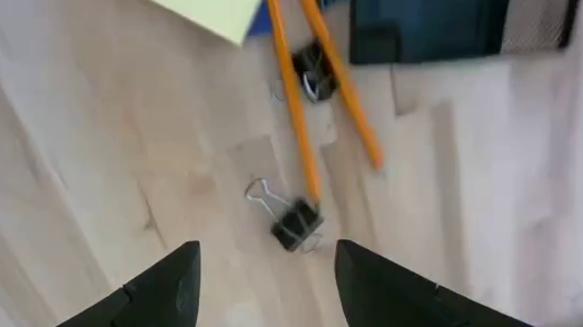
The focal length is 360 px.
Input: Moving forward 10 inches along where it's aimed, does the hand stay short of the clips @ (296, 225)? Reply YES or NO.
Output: NO.
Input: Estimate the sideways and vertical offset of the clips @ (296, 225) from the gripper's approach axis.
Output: Right by 1.1 inches; down by 2.1 inches.
